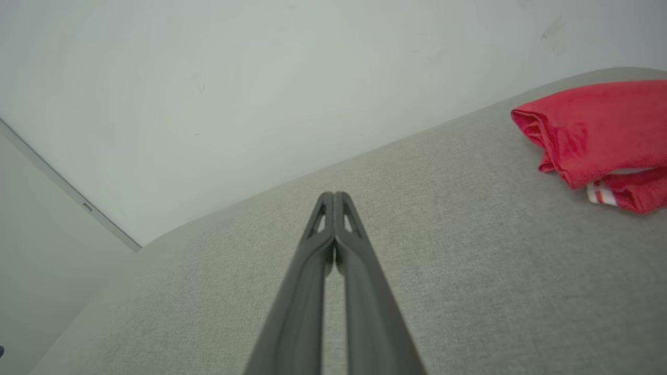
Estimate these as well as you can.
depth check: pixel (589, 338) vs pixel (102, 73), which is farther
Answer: pixel (102, 73)
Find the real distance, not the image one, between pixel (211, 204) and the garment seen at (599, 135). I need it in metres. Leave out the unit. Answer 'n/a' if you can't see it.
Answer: 0.909
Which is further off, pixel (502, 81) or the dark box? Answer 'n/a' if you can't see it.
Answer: n/a
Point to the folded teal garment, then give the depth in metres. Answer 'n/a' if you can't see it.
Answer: n/a
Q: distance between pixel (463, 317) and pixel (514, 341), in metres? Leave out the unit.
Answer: 0.031
